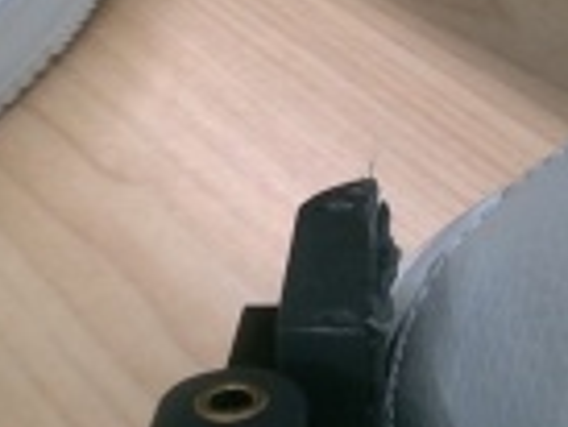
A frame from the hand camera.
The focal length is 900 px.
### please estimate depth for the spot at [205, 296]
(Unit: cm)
20.4 cm

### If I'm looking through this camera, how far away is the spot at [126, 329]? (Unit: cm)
20.3 cm

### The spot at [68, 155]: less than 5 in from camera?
no

